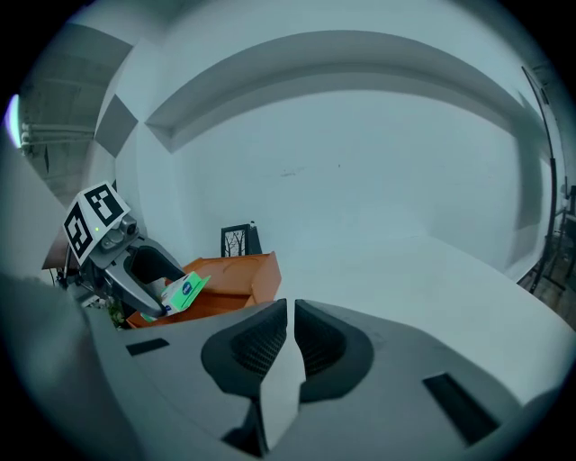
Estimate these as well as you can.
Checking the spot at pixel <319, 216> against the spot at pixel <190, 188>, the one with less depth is the spot at pixel <319, 216>.
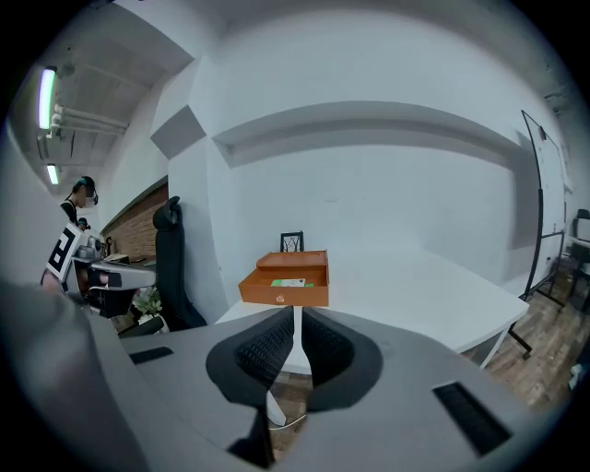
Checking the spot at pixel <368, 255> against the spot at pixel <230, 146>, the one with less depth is the spot at pixel <368, 255>.
